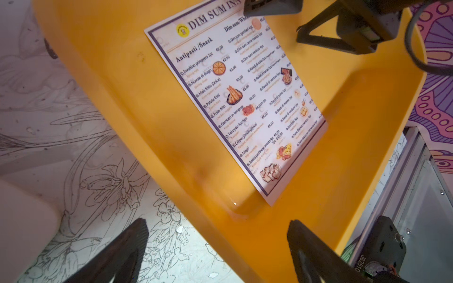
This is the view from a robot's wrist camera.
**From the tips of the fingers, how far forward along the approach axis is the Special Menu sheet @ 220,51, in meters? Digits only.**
0.135

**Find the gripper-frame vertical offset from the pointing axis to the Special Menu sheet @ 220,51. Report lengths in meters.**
0.089 up

